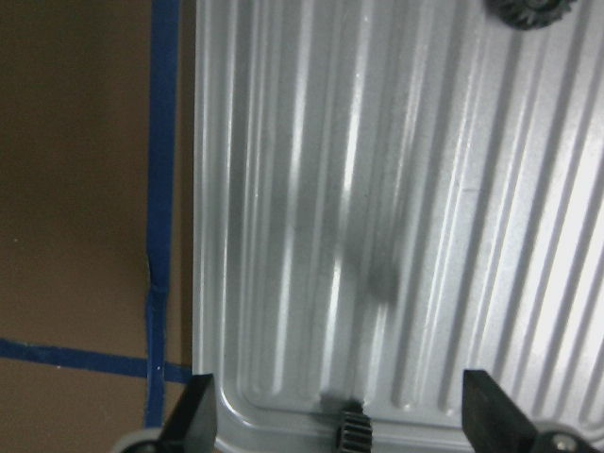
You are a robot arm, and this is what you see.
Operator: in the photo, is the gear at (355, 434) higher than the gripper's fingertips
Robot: No.
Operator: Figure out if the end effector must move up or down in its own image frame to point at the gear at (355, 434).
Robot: Shift down.
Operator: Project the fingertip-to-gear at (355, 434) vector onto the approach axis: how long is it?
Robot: 0.026 m ahead.
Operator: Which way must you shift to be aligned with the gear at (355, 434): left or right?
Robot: From what I can see, right.
